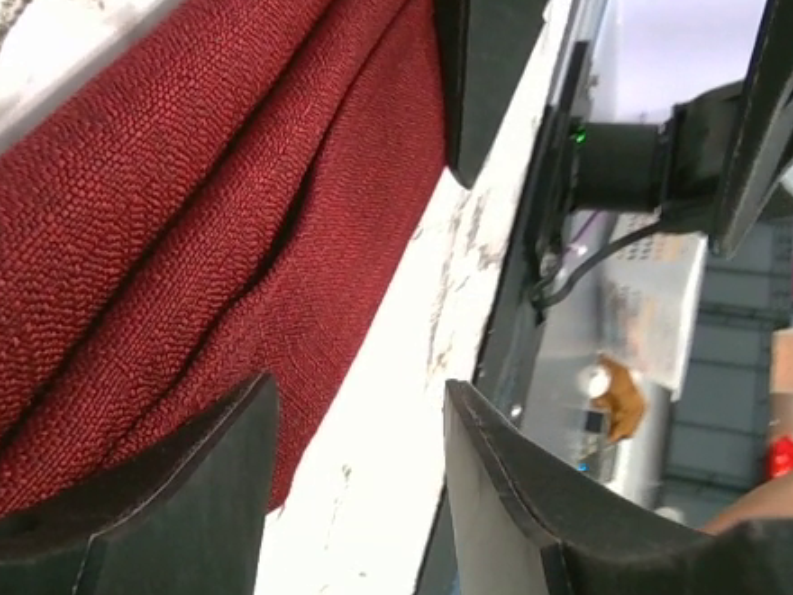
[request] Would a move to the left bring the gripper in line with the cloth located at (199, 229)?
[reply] yes
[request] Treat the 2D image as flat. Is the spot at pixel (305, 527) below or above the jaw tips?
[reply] below
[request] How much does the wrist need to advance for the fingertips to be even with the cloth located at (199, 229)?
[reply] approximately 0.9 cm
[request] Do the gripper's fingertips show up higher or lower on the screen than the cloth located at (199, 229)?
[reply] lower
